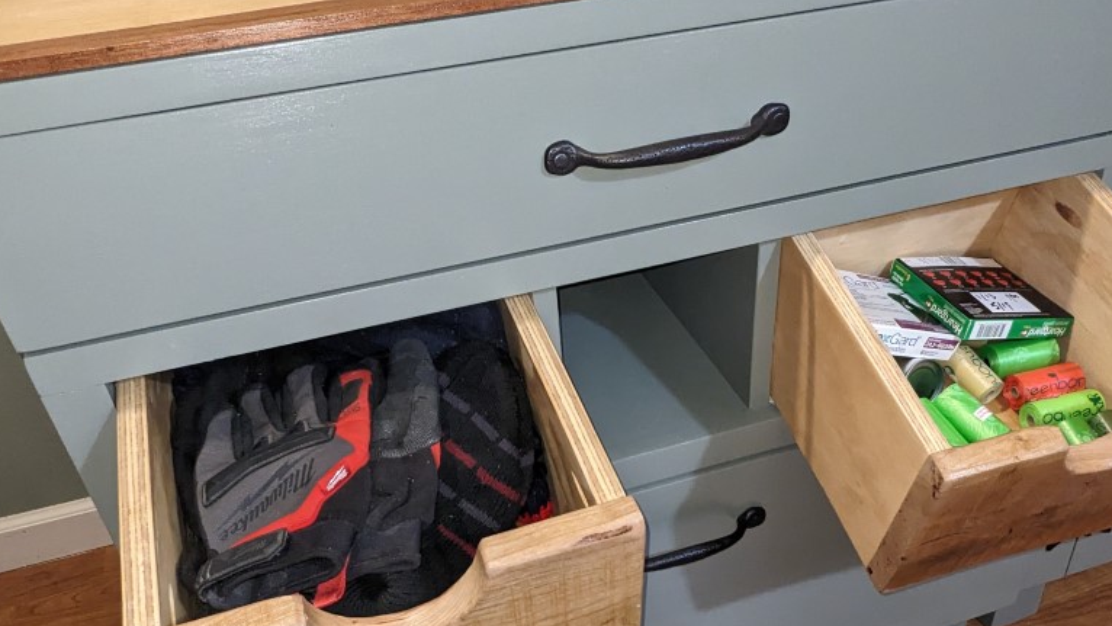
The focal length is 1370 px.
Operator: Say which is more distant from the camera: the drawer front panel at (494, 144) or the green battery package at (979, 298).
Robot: the green battery package
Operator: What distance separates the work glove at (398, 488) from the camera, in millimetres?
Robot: roughly 850 mm
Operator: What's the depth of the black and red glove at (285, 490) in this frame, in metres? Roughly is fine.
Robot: roughly 0.84 m
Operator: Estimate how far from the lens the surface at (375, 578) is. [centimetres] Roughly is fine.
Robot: roughly 83 cm
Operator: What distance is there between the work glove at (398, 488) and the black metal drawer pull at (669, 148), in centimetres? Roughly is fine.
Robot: roughly 27 cm
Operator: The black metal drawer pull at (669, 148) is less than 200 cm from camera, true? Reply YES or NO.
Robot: YES
